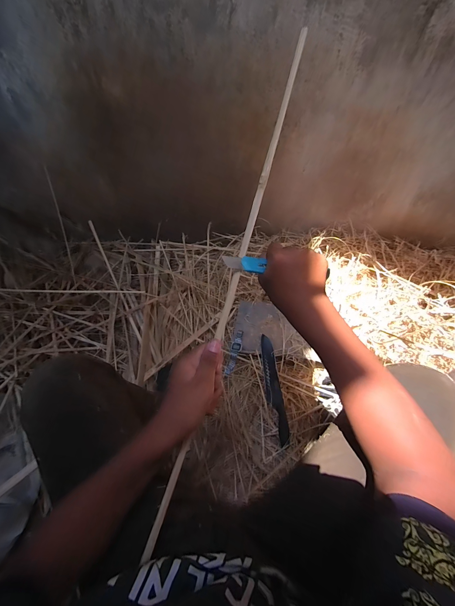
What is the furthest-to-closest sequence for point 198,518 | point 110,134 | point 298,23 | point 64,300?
point 64,300
point 110,134
point 298,23
point 198,518

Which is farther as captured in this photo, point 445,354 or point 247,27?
point 445,354

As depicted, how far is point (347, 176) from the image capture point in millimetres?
878

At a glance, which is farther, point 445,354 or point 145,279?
point 145,279

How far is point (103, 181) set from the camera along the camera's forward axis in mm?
1095

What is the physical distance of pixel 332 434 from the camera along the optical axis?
1.359ft

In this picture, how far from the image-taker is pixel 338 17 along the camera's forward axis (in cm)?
60.0

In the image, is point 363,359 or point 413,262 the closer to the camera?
point 363,359

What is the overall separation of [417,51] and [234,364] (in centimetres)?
89.1

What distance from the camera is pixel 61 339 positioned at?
0.910 m

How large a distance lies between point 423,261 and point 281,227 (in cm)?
52.3

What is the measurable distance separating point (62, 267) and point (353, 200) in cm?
117.0

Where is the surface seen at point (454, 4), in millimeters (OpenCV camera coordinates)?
(462, -605, 551)

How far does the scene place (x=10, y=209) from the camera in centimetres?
126.8

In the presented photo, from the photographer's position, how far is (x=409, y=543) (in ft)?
0.725

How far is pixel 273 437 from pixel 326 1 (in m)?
1.026

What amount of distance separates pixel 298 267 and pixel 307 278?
0.019m

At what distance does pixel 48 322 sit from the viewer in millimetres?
963

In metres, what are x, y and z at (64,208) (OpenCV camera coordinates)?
(-0.729, -0.425, 1.218)

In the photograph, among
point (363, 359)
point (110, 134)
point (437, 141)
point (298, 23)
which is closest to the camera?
point (363, 359)

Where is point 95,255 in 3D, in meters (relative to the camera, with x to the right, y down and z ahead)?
(-0.590, -0.211, 1.215)

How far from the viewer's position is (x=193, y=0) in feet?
2.048

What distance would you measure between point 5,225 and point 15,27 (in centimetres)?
84.2
